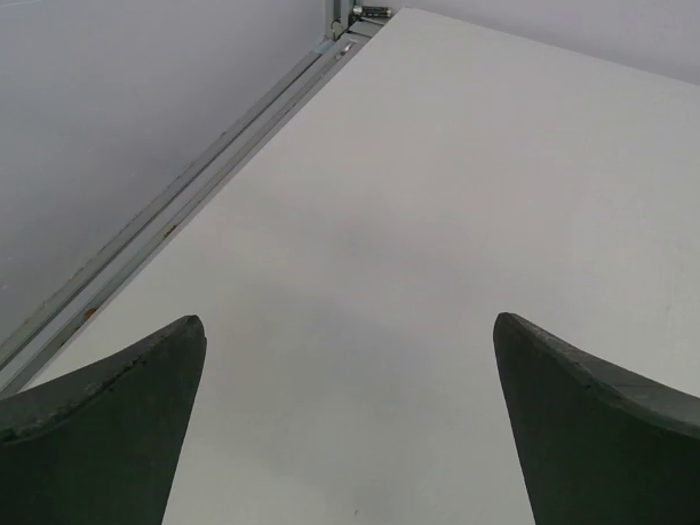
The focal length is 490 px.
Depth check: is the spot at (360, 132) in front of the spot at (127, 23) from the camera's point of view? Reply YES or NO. NO
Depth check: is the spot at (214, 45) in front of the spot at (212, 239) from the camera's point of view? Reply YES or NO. NO
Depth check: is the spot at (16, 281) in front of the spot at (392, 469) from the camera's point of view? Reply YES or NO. NO
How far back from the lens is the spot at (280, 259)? Maybe 0.312 metres.
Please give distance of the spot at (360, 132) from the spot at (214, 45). About 0.143 metres apart.
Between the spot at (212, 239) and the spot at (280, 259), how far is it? roughly 0.049 metres
